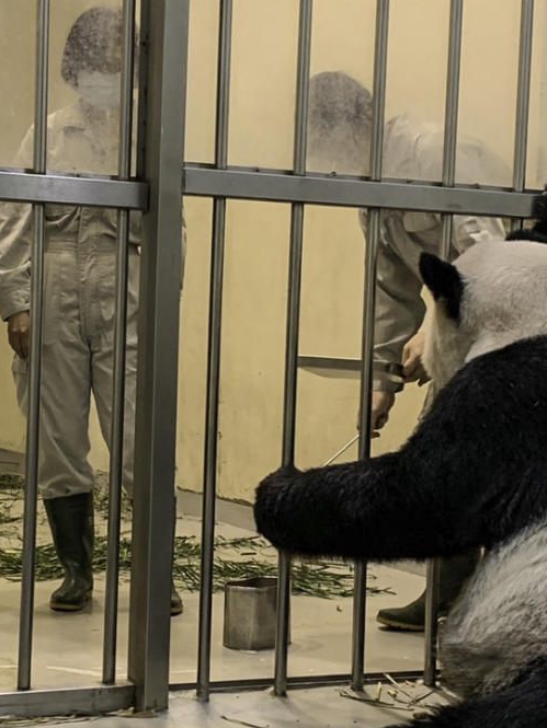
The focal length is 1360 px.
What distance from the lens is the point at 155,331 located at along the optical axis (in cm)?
342

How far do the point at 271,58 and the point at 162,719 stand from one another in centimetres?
174

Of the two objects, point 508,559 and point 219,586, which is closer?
point 508,559

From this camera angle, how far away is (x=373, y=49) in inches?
146

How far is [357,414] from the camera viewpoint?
12.9 feet

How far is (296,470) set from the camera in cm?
318

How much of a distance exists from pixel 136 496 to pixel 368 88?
1270 mm

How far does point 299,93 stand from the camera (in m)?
3.60

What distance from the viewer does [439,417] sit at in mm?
2992

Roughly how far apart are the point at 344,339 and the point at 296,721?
1.29 metres

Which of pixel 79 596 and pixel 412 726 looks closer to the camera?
pixel 412 726

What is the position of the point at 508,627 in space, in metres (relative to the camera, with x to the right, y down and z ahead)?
(0.51, 0.57, 2.97)

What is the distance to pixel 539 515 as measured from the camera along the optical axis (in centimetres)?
297

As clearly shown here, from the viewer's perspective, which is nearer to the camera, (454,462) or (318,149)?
(454,462)

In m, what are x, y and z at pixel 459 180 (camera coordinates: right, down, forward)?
(0.52, -0.52, 3.83)

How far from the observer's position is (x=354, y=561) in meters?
3.12

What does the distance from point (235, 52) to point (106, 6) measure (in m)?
0.36

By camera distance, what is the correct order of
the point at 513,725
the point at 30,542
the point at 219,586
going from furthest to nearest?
1. the point at 219,586
2. the point at 30,542
3. the point at 513,725

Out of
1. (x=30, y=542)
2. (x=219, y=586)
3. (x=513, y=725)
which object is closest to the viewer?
(x=513, y=725)

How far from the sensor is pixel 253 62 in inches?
141

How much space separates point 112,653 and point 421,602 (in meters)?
1.34

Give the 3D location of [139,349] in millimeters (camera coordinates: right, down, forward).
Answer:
(-342, -36, 3450)

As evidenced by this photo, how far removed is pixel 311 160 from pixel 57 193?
72 cm
